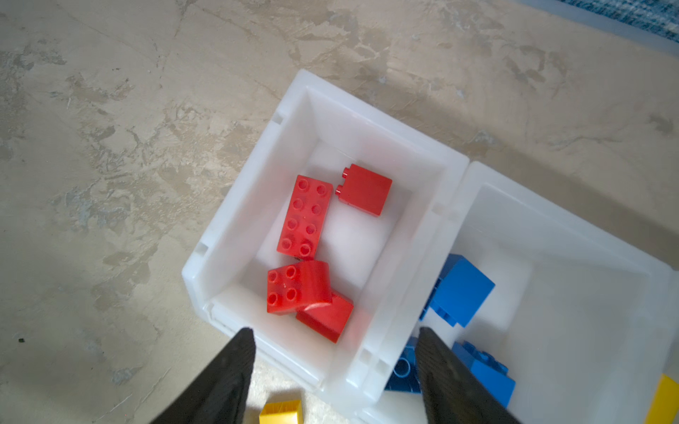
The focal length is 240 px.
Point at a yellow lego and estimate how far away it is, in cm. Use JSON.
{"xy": [284, 408], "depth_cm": 19.5}
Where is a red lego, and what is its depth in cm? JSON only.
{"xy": [364, 192], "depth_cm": 20.6}
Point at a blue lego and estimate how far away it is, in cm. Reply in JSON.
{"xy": [489, 371], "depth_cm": 16.9}
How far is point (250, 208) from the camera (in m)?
0.161
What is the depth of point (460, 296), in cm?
17.6
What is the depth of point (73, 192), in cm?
23.5
